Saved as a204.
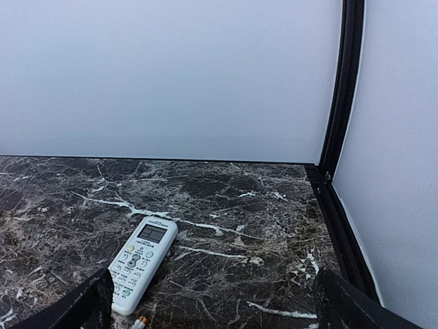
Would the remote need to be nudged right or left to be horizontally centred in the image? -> right
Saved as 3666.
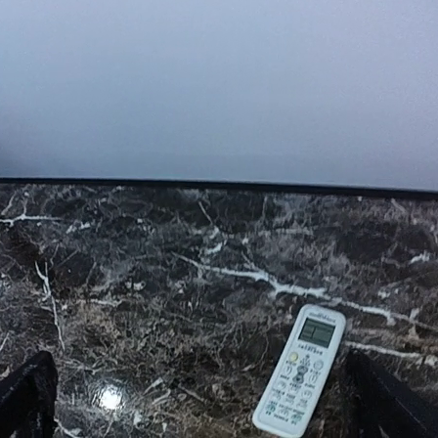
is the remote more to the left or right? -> right
